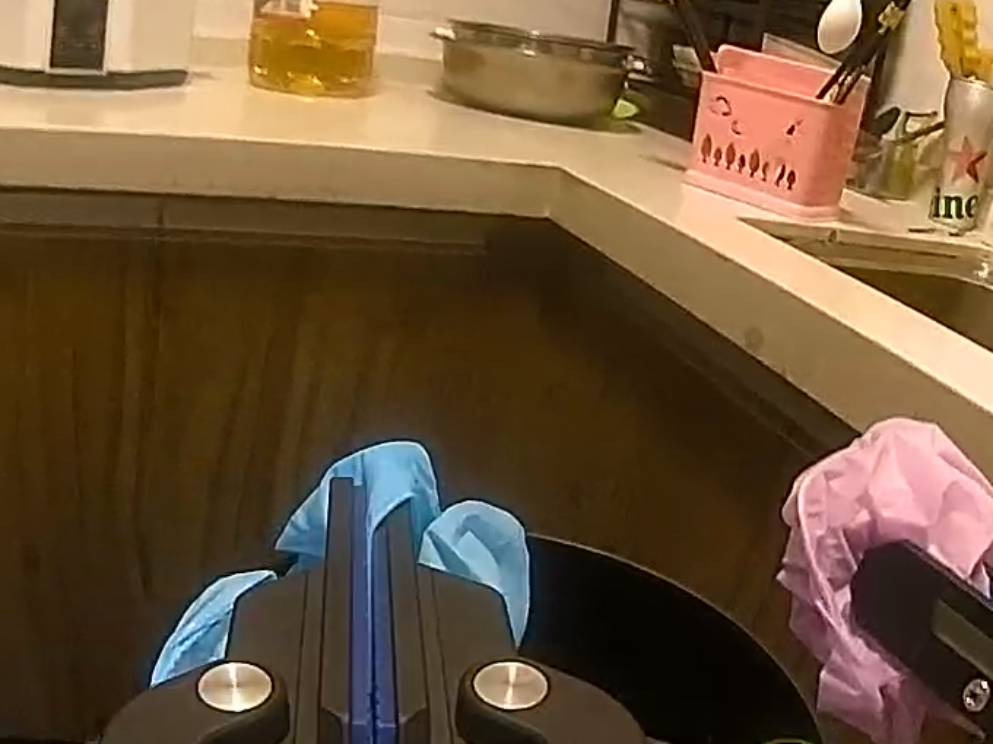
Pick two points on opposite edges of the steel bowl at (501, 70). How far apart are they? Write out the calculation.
Real size ~ 24.3 cm
Edges: (441, 60), (623, 89)
Size in pixels = sqrt((623 - 441)**2 + (89 - 60)**2) = 184 px
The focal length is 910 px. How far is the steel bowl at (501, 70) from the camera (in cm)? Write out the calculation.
Distance = focal length * real size / size in pixels = 910 * 24.3 / 184 = 120.2 cm
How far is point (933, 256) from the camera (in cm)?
76.9
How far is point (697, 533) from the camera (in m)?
0.598
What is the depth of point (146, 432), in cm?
79.9
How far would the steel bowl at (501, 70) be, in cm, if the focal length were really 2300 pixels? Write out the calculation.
Distance = focal length * real size / size in pixels = 2300 * 24.3 / 184 = 303.8 cm
